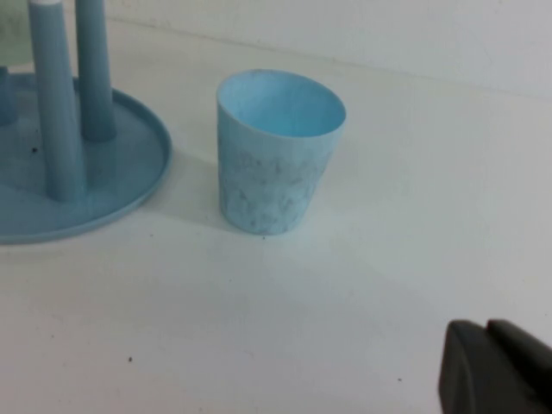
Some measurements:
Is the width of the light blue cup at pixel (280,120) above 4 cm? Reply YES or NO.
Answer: YES
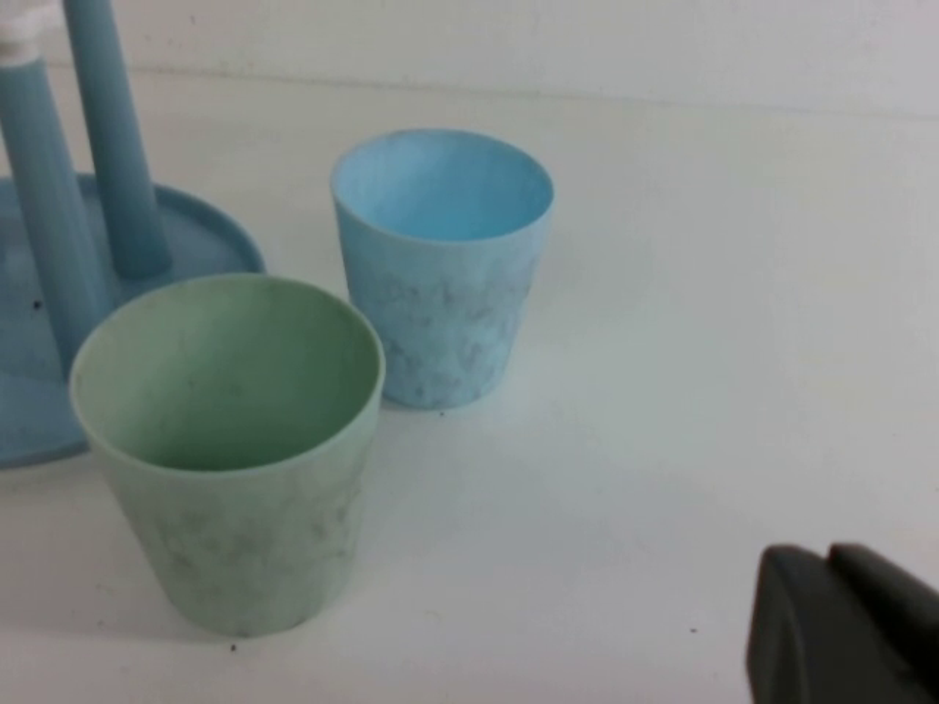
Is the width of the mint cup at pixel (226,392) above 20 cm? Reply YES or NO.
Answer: NO
